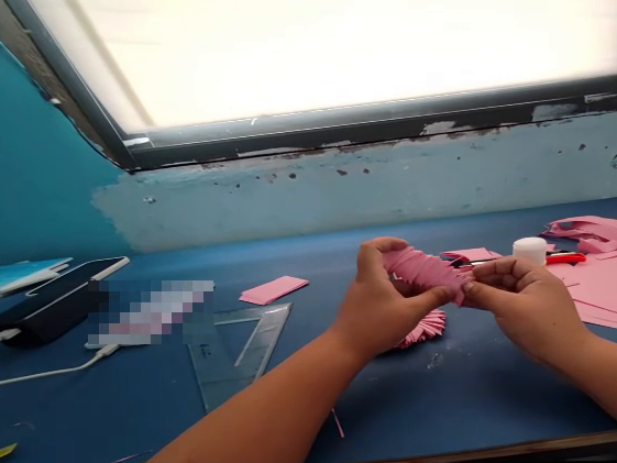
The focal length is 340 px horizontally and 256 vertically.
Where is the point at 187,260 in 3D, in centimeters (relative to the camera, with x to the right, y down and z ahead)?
(-24.1, 8.7, 82.1)

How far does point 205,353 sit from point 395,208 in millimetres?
539

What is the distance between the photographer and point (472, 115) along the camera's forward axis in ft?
2.16

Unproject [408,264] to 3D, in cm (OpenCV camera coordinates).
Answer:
(8.0, 3.4, 27.6)

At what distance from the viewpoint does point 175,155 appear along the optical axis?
0.82 meters

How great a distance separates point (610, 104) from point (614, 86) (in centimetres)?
3.8

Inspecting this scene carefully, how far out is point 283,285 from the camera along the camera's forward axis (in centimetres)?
52.1

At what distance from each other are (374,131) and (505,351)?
60.5cm

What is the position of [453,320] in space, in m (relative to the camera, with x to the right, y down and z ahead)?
(0.146, 0.120, 0.324)

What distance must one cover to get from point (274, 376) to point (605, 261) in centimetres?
42.6

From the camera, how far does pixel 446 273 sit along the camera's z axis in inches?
10.34

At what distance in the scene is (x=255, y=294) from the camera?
510 mm

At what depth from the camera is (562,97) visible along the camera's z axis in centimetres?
61.0

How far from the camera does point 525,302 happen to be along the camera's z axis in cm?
20.1

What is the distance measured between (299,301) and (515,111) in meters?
0.61

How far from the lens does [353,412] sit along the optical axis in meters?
0.24

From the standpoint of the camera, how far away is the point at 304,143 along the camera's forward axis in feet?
2.47

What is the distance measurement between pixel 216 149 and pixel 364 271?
24.42 inches
